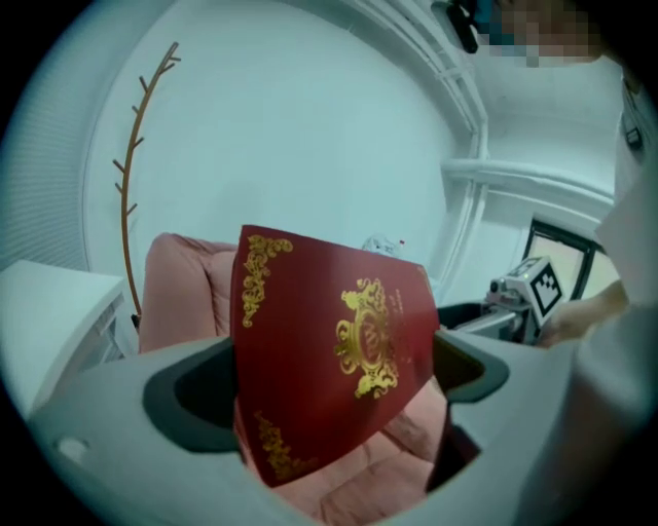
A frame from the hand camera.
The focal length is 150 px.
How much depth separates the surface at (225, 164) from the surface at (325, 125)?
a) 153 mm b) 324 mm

a

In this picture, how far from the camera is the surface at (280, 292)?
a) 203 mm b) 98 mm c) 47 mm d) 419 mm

b

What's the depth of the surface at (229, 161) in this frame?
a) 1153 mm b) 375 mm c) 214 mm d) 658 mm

d

